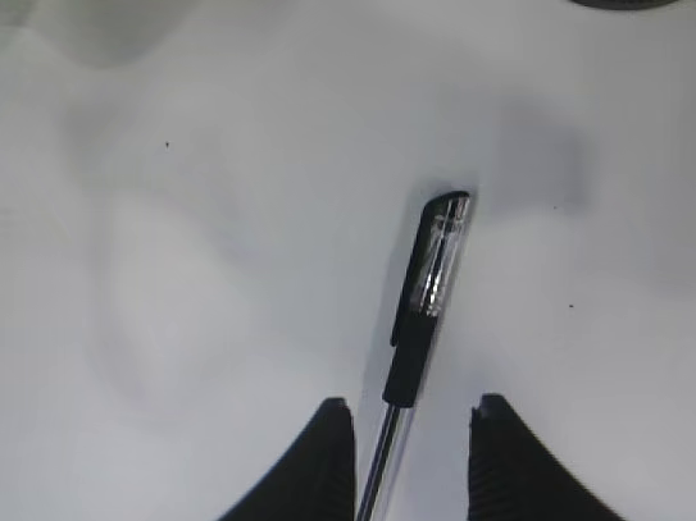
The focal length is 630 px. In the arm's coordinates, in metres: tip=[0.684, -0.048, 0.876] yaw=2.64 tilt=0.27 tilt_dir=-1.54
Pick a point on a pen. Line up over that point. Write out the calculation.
Pen: at (440, 233)
Spot straight below the gripper: (434, 318)
Offset right in the image ~ 0.002 m
Offset up in the image ~ 0.026 m
Image right, in the arm's axes = (cos(yaw), sin(yaw)) = (cos(2.64), sin(2.64)) = (-0.877, 0.481)
Image up, in the arm's axes = (-sin(yaw), cos(yaw)) = (-0.481, -0.877)
Move = offset right * image right + offset up * image up = 0.002 * (-0.877, 0.481) + 0.026 * (-0.481, -0.877) = (-0.014, -0.022) m
New position = tip + move = (0.684, -0.048) + (-0.014, -0.022) = (0.670, -0.070) m
Length of the move = sqrt((-0.014)**2 + (-0.022)**2) = 0.026 m
Already lined up (within 0.02 m)? 0.026 >= 0.02, so no
